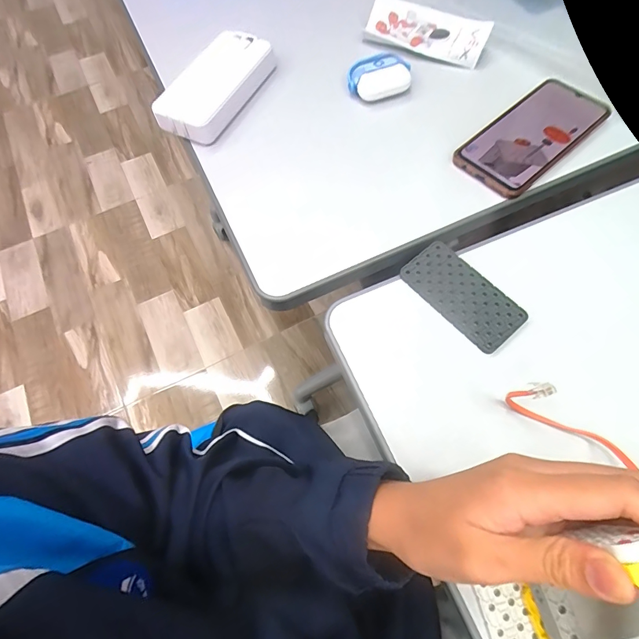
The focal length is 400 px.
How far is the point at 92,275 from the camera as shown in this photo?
3.607 ft

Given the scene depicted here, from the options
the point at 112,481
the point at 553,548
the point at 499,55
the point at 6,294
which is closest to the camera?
the point at 553,548

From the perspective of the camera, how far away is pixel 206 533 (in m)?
0.287

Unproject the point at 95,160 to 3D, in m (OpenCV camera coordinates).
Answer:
(-0.696, -0.493, 1.254)

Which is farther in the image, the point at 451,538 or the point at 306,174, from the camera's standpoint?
the point at 306,174

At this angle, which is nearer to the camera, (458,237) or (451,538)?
(451,538)

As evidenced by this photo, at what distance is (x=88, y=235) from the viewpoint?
1160 mm

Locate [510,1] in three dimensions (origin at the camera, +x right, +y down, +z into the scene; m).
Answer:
(0.236, -0.392, 0.499)

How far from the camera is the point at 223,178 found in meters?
0.466

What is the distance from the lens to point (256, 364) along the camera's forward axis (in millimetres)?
980

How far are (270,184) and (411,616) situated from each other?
0.466 meters

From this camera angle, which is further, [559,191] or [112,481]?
[559,191]

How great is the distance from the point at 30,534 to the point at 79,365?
35.00 inches

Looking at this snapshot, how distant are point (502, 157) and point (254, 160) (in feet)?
0.852

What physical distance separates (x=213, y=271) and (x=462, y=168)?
2.607ft

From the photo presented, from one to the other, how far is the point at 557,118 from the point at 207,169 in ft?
1.193

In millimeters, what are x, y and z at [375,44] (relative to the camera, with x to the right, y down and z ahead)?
(67, -329, 483)

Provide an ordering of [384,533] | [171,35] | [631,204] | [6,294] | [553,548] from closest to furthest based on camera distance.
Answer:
[553,548]
[384,533]
[631,204]
[171,35]
[6,294]

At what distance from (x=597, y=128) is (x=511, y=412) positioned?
30.5 cm

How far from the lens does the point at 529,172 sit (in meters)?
0.376

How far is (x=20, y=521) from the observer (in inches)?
7.85

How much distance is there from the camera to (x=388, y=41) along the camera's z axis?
0.474m

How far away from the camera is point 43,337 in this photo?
1.035 m
